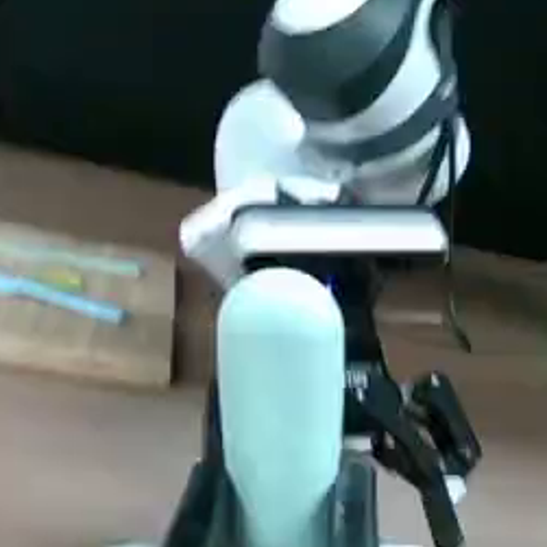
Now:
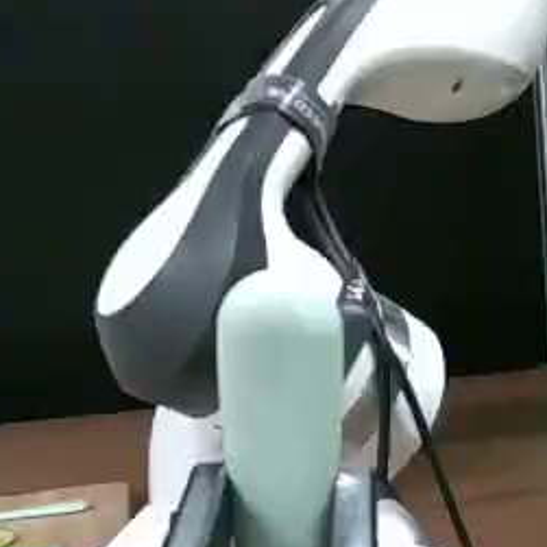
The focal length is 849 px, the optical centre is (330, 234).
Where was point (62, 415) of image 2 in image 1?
[119, 168]
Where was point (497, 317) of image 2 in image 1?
[527, 207]
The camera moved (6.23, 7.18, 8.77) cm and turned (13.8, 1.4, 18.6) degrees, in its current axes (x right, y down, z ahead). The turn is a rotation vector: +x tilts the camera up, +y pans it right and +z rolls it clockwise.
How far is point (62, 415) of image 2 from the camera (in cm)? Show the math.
Same point in image 1: (119, 168)
Lens distortion: small
With the camera's turn undone = (119, 168) rotated by (-13.8, -1.4, -18.6) degrees = (116, 447)
Parallax in x = 116 − 62 = 54 px
Pixels from centre = 116 − 330 = -214 px
Depth = (focal length × move right − pixels from centre × move ahead) ÷ parallax = (849 × 6.23 − (-214) × 8.77) ÷ 54 = (5289.27 − (-1876.78)) ÷ 54 = 7166.05 ÷ 54 = 132.7 cm
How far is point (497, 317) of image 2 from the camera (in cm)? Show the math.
Same point in image 1: (527, 207)
Lens distortion: small
With the camera's turn undone = (527, 207) rotated by (-13.8, -1.4, -18.6) degrees = (522, 351)
Parallax in y = 351 − 317 = 34 px
Pixels from centre = 351 − 234 = 117 px
Depth = (focal length × move down − pixels from centre × move ahead) ÷ parallax = (849 × 7.18 − 117 × 8.77) ÷ 34 = (6095.82 − 1026.09) ÷ 34 = 5069.73 ÷ 34 = 149.1 cm
